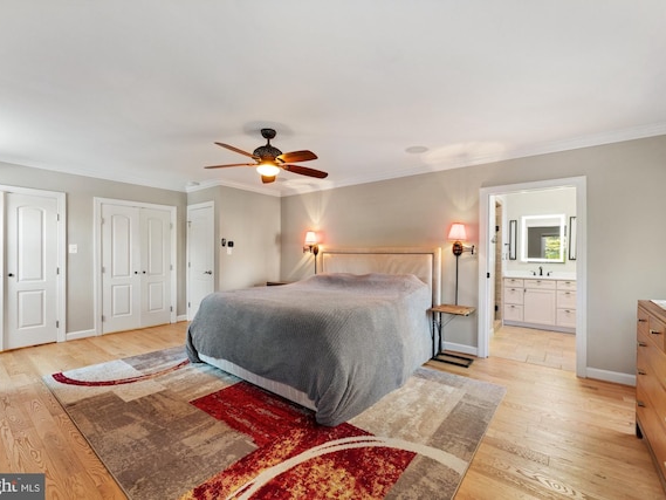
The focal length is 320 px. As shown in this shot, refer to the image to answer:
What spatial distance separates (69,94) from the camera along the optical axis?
2.45m

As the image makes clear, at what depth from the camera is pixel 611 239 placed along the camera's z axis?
3.09 meters

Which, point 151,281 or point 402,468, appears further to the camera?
point 151,281

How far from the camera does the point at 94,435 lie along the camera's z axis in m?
2.24

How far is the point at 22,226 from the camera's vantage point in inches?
168

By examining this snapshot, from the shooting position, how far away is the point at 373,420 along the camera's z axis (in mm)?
2421

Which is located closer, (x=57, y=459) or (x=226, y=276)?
(x=57, y=459)

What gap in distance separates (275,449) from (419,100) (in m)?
2.72

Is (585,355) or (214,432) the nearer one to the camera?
(214,432)

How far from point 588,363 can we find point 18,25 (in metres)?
5.13

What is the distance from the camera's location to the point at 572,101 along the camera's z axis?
2.45 meters

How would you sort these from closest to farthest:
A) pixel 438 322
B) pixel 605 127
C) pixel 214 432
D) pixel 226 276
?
pixel 214 432 < pixel 605 127 < pixel 438 322 < pixel 226 276

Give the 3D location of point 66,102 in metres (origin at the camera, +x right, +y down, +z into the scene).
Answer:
(-2.15, -1.19, 2.59)

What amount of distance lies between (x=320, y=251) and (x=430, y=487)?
408 cm

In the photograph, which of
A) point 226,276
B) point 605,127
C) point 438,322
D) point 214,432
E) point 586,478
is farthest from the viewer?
point 226,276

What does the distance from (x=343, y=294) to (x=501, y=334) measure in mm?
2976

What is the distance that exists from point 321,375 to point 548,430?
5.60ft

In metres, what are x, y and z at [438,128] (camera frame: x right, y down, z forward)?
(1.01, -1.17, 3.01)

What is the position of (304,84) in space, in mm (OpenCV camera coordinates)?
(-199, -1182, 2267)

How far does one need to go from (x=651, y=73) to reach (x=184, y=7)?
9.43 feet

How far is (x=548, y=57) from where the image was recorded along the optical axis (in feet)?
6.25

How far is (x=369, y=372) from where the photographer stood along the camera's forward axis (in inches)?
103

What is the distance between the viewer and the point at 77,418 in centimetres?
245
